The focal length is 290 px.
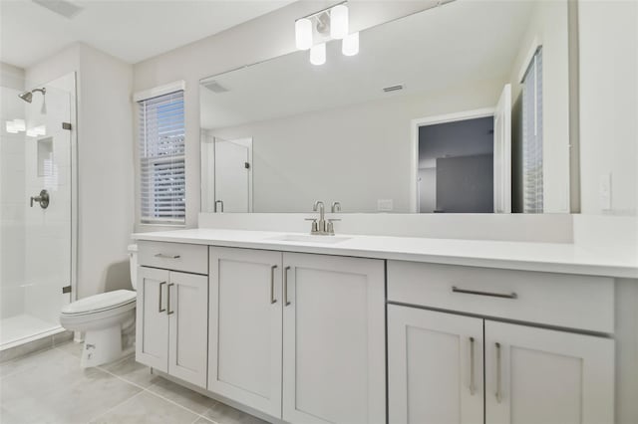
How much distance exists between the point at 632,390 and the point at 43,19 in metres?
3.68

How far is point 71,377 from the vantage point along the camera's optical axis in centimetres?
182

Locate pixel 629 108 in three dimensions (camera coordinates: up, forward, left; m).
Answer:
(0.31, 0.85, -0.93)

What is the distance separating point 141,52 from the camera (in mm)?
2535

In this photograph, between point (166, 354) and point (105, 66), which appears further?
point (105, 66)

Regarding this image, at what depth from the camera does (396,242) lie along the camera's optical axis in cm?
135

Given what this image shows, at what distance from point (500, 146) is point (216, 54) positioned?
2128 mm

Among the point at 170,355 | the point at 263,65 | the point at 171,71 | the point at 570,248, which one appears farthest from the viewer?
the point at 171,71

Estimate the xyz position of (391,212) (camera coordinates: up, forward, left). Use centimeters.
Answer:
(0, 162, -41)

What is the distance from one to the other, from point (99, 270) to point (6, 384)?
90cm

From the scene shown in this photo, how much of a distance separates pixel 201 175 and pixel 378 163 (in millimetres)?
1466

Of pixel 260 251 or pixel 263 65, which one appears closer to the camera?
pixel 260 251

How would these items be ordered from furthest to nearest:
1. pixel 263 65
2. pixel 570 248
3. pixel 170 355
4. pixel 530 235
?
pixel 263 65, pixel 170 355, pixel 530 235, pixel 570 248

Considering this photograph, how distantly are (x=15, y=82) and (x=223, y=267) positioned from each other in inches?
114

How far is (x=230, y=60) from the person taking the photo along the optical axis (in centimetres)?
220

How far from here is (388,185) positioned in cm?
163

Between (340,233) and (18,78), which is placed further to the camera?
(18,78)

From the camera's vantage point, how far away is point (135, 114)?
2758 mm

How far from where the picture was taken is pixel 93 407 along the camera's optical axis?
154 centimetres

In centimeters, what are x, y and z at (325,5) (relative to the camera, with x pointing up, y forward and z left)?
(132, 182, -4)

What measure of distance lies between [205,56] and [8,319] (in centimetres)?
286

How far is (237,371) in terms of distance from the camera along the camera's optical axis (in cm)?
139

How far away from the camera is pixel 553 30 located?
1275 mm
